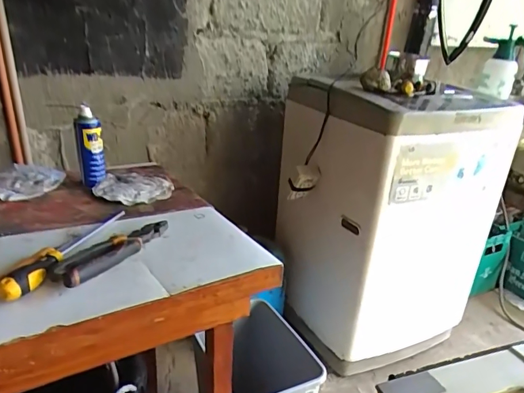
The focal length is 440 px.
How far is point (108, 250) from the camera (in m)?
0.68
